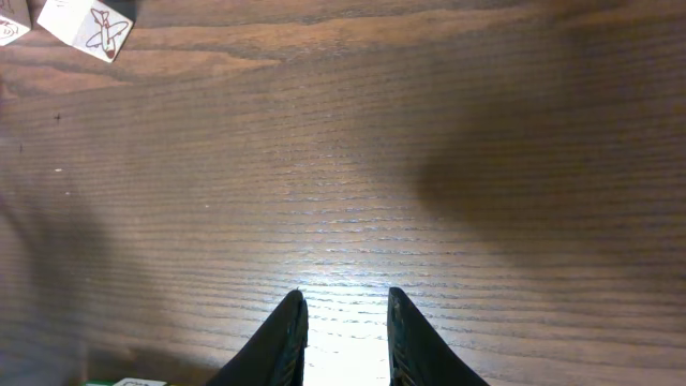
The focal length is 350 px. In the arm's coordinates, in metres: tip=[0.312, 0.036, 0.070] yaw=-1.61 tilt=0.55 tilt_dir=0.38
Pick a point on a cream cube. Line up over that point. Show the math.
Cream cube: at (17, 25)
Going straight down, the gripper lands at: (380, 272)
Offset right in the image ~ -0.241 m
Offset up in the image ~ 0.155 m
Image right, in the arm's axes = (cos(yaw), sin(yaw)) = (cos(-1.61), sin(-1.61)) = (-0.039, -0.999)
Image up, in the arm's axes = (-sin(yaw), cos(yaw)) = (0.999, -0.039)
Move = offset right * image right + offset up * image up = -0.241 * (-0.039, -0.999) + 0.155 * (0.999, -0.039) = (0.164, 0.235) m
Target = tip + move = (0.312, 0.036) + (0.164, 0.235) = (0.476, 0.271) m
Distance to move = sqrt(0.164**2 + 0.235**2) = 0.287 m
Lined up already (within 0.02 m)? 0.287 >= 0.02, so no
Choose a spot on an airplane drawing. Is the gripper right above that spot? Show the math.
Airplane drawing: at (110, 31)
Going straight down, the gripper lands at: (380, 272)
Offset right in the image ~ -0.162 m
Offset up in the image ~ 0.139 m
Image right, in the arm's axes = (cos(yaw), sin(yaw)) = (cos(-1.61), sin(-1.61)) = (-0.039, -0.999)
Image up, in the arm's axes = (-sin(yaw), cos(yaw)) = (0.999, -0.039)
Move = offset right * image right + offset up * image up = -0.162 * (-0.039, -0.999) + 0.139 * (0.999, -0.039) = (0.145, 0.156) m
Target = tip + move = (0.312, 0.036) + (0.145, 0.156) = (0.457, 0.192) m
Distance to move = sqrt(0.145**2 + 0.156**2) = 0.213 m
Lined up (within 0.02 m)? 0.213 >= 0.02, so no
